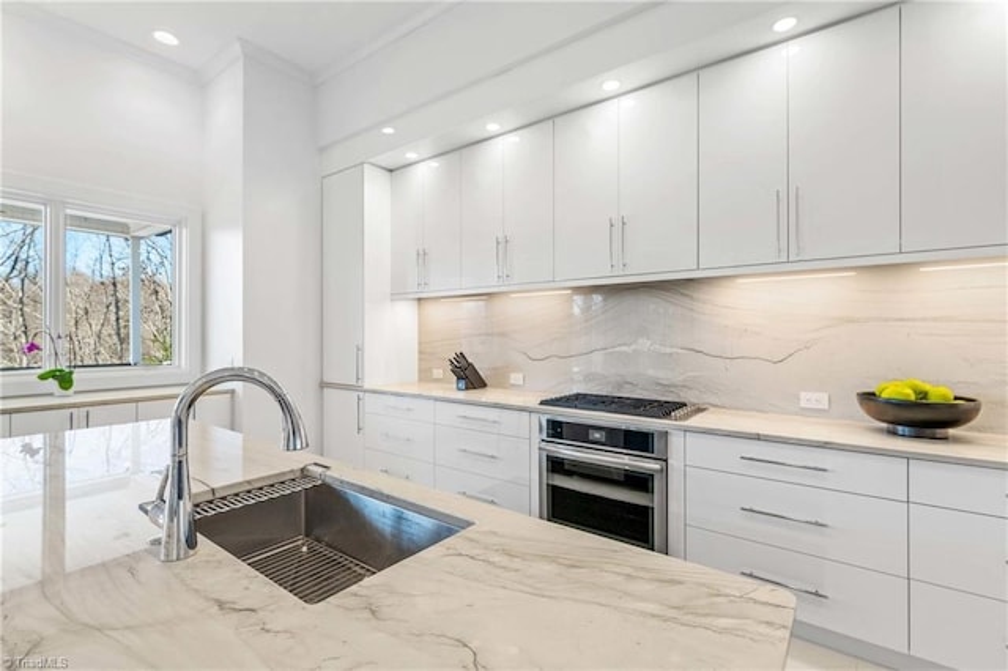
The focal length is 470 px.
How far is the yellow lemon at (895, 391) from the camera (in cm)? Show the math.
Endpoints: (878, 394), (916, 396)
Actual size: about 14.2 cm
Size in the image = sqrt((916 - 878)^2 + (396 - 394)^2) = 38 px
Distance from the camera = focal length * actual size / size in the image = 470 * 14.2 / 38 = 175.6 cm
